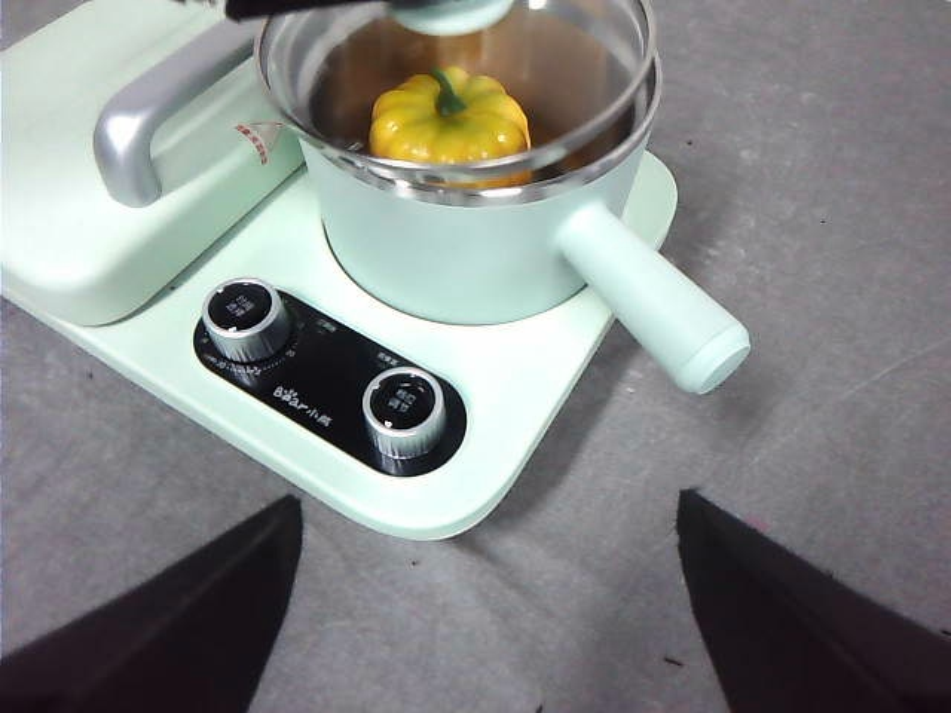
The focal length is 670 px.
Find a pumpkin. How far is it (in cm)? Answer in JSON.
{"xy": [448, 122], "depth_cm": 31.5}
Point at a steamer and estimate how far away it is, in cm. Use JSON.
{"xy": [477, 239], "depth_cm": 26.3}
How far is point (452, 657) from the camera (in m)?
0.290
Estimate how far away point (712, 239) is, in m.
0.424
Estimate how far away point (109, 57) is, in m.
0.361
